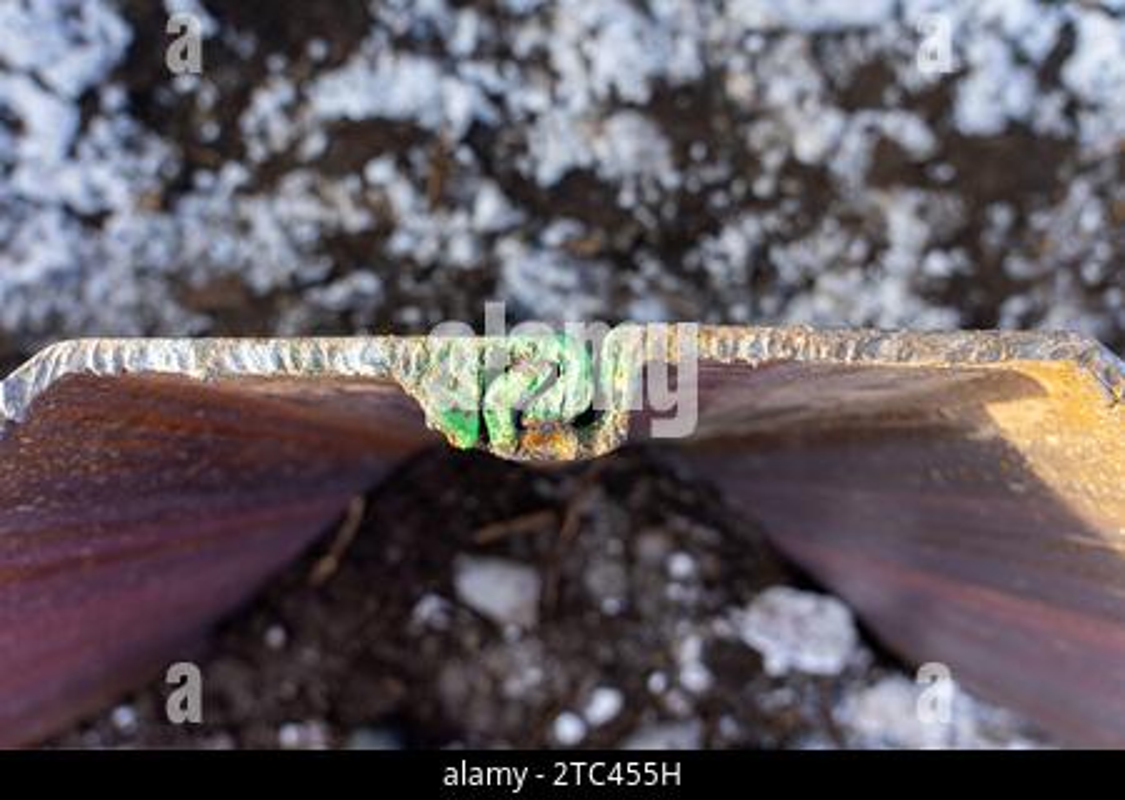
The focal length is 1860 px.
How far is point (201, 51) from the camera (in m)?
1.097
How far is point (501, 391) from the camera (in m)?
0.752
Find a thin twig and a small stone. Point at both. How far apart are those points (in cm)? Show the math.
Thin twig: pixel (338, 543), depth ≈ 112.5 cm
Small stone: pixel (798, 631), depth ≈ 111.5 cm
Gap in the image plane ≈ 28.1 cm
Depth gap = 112.5 - 111.5 = 1.0 cm
Straight-line distance = sqrt(gap in the image plane^2 + depth gap^2) = sqrt(28.1^2 + 1.0^2) = 28.1 cm
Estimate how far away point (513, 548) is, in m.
1.128
